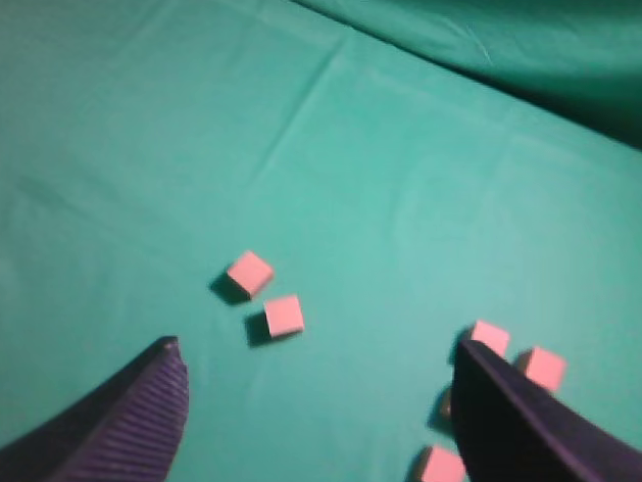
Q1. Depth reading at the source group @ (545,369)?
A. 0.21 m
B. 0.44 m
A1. B.

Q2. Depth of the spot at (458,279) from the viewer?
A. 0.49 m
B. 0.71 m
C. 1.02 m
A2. A.

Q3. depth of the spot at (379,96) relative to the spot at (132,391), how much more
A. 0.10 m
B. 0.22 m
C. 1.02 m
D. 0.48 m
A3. D.

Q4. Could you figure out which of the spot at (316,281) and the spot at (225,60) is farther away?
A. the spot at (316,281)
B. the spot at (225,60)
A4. B.

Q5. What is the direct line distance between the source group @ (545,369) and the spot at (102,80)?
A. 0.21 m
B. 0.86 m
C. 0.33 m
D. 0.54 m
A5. D.

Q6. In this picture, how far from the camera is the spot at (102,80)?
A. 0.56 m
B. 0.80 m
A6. A.

